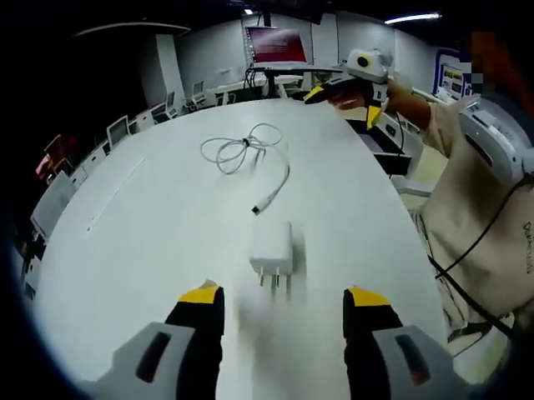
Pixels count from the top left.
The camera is 6 in above the table.
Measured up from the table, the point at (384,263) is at 0 in.
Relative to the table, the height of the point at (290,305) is 0 in.
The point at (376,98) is 4 in above the table.
